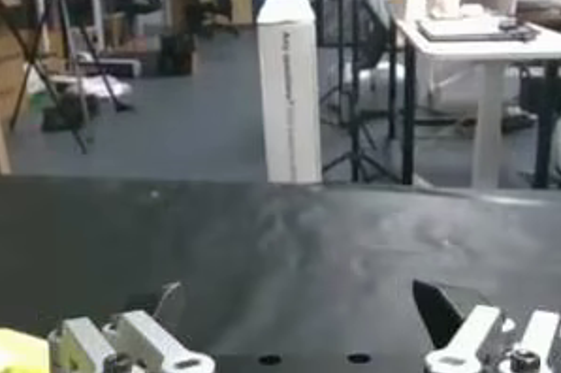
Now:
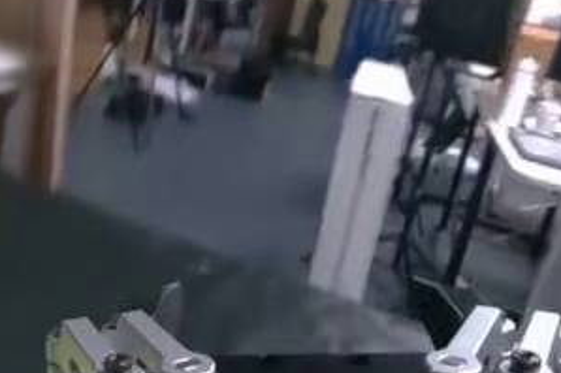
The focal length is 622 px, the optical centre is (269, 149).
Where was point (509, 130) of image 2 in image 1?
[417, 23]
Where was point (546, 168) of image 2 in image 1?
[453, 44]
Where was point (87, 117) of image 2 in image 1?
[26, 135]
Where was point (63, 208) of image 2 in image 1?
[17, 184]
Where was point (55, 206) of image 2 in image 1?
[10, 184]
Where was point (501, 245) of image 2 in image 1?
[449, 137]
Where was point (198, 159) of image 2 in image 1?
[147, 143]
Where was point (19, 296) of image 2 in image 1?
out of view
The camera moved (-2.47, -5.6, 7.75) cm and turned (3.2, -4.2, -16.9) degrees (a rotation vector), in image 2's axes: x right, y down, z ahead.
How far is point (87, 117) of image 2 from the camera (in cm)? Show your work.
Match in image 1: (26, 135)
Lens distortion: small
With the camera's turn undone = (26, 135) rotated by (-3.2, 4.2, 16.9) degrees = (86, 108)
Shift in y = 108 − 117 = -9 px, too small to triangulate
Depth by eye ≈ 367.6 cm
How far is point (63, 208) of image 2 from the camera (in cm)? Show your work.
Match in image 1: (17, 184)
Lens distortion: small
With the camera's turn undone = (17, 184) rotated by (-3.2, 4.2, 16.9) degrees = (63, 151)
Shift in y = 151 − 208 = -57 px
Pixels from centre = 151 − 149 = 2 px
Depth = (focal length × move down − pixels from centre × move ahead) / shift = (622 × (-5.6) − 2 × 7.75) / (-57) = (-3483.2 − 15.5) / (-57) = -3498.7 / (-57) = 61.4 cm
